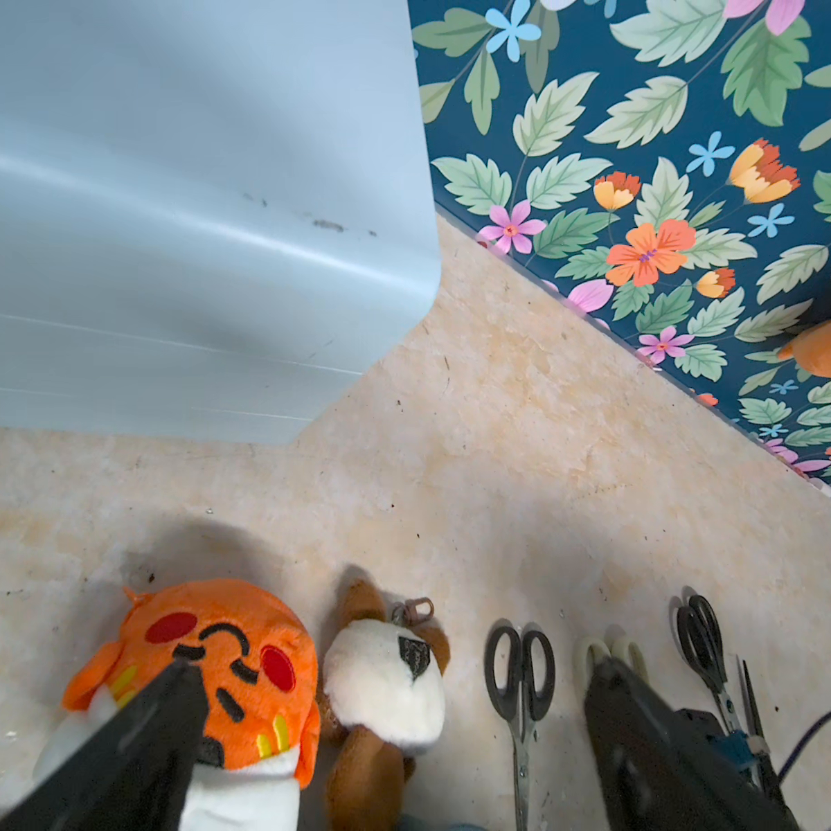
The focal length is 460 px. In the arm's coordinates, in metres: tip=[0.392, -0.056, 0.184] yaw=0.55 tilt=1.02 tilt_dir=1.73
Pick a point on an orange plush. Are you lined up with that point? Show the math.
Orange plush: at (220, 624)
Going straight down, the gripper lands at: (252, 667)
Offset right in the image ~ -0.014 m
Offset up in the image ~ 0.014 m
Image right, in the arm's axes = (cos(yaw), sin(yaw)) = (cos(0.55), sin(0.55)) = (0.853, 0.523)
Image up, in the arm's axes = (-sin(yaw), cos(yaw)) = (-0.523, 0.853)
Move = offset right * image right + offset up * image up = -0.014 * (0.853, 0.523) + 0.014 * (-0.523, 0.853) = (-0.019, 0.005) m
Goal = tip + move = (0.392, -0.056) + (-0.019, 0.005) = (0.373, -0.051) m
Distance to move = sqrt((-0.019)**2 + 0.005**2) = 0.01965 m
Lined up (within 0.02 m)? 0.01965 < 0.02, so yes
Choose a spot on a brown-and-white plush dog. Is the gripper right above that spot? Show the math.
Brown-and-white plush dog: at (381, 690)
Going straight down, the gripper lands at: (252, 667)
Offset right in the image ~ 0.068 m
Offset up in the image ~ -0.011 m
Image right, in the arm's axes = (cos(yaw), sin(yaw)) = (cos(0.55), sin(0.55)) = (0.853, 0.523)
Image up, in the arm's axes = (-sin(yaw), cos(yaw)) = (-0.523, 0.853)
Move = offset right * image right + offset up * image up = 0.068 * (0.853, 0.523) + (-0.011) * (-0.523, 0.853) = (0.064, 0.026) m
Goal = tip + move = (0.392, -0.056) + (0.064, 0.026) = (0.456, -0.030) m
Distance to move = sqrt(0.064**2 + 0.026**2) = 0.069 m
Lined up (within 0.02 m)? 0.069 >= 0.02, so no
